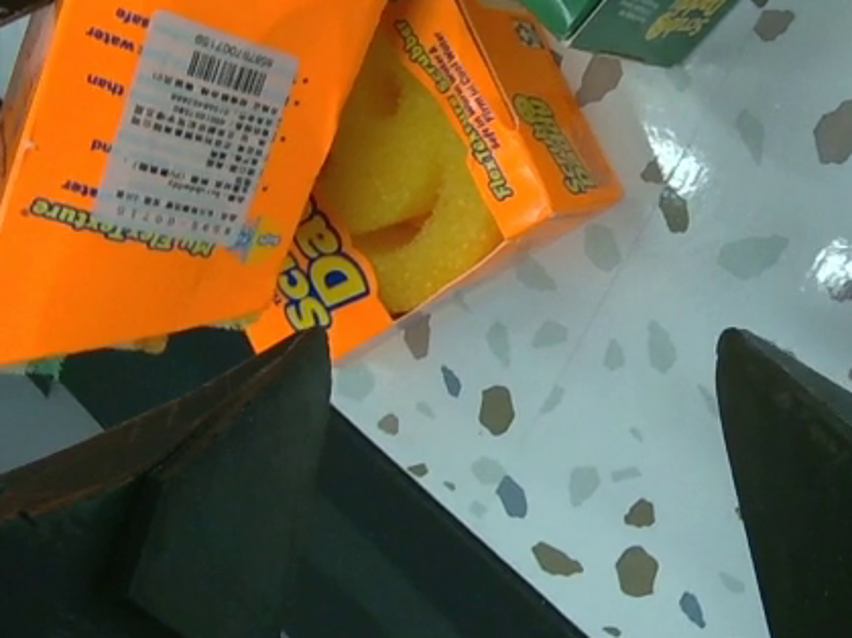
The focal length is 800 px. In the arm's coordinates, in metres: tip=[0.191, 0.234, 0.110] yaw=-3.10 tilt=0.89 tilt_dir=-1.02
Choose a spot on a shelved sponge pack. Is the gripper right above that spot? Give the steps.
Shelved sponge pack: pixel (464, 161)
Spot straight below the gripper: (701, 272)
Offset right in the picture: about -0.054 m
Offset up in the picture: about 0.033 m
Picture right, in the arm's axes = (cos(yaw), sin(yaw)) = (cos(-3.10), sin(-3.10)) = (-0.999, -0.042)
Picture up, in the arm's axes = (-sin(yaw), cos(yaw)) = (0.042, -0.999)
Move = offset right * picture right + offset up * picture up = -0.054 * (-0.999, -0.042) + 0.033 * (0.042, -0.999) = (0.055, -0.031) m
Target = tip + move = (0.191, 0.234) + (0.055, -0.031) = (0.246, 0.203) m
Length of the move = sqrt(0.055^2 + (-0.031)^2) = 0.063 m
Lined up (within 0.02 m)? 0.063 >= 0.02, so no
